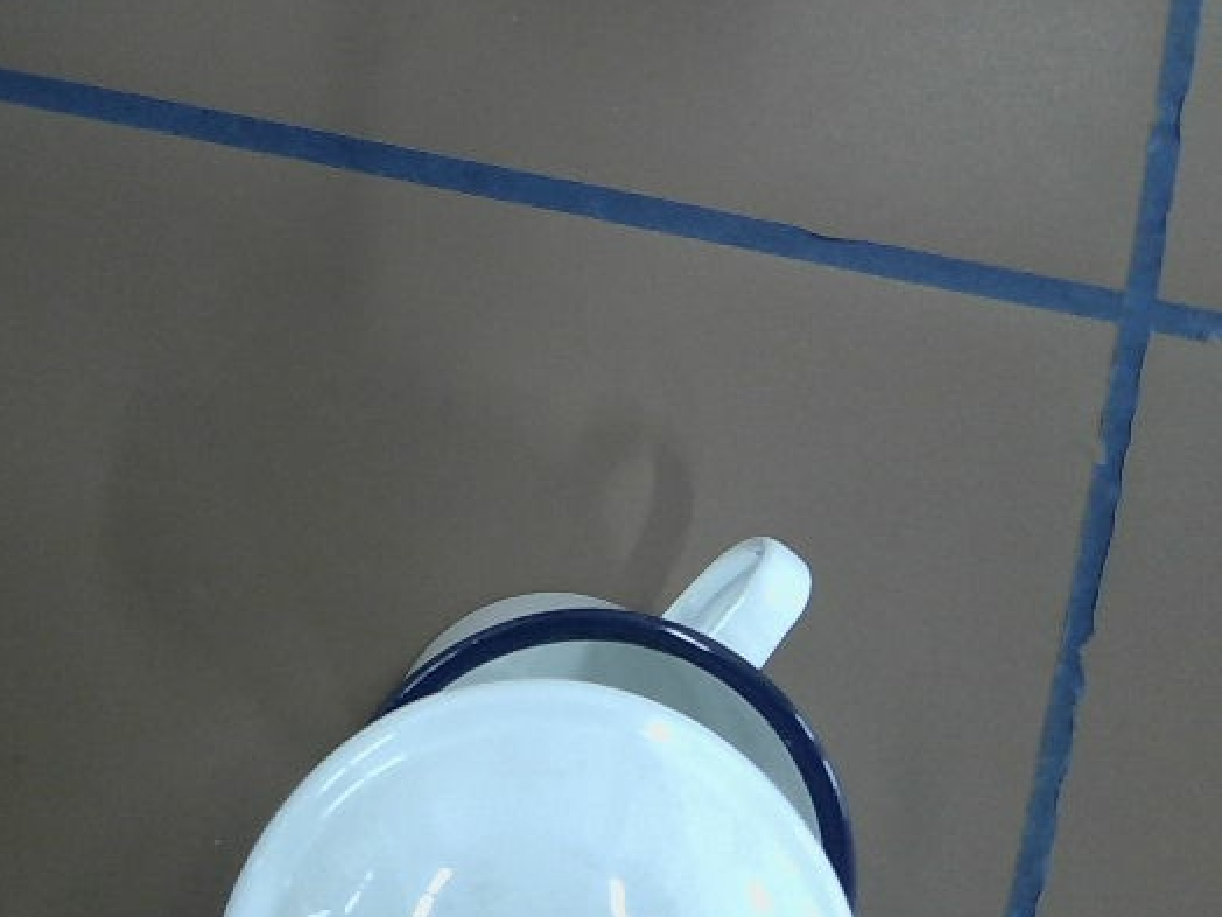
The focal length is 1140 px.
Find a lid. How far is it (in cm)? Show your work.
Location: (518, 838)
Edge pixels: (260, 841), (815, 841)
Span in the image = 815 - 260 = 555 px
Actual span ≈ 8.6 cm
Depth = focal length · actual span / span in the image = 1140 · 8.6 / 555 = 17.7 cm
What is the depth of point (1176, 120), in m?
0.331
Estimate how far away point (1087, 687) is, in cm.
32.7
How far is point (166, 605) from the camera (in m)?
0.316
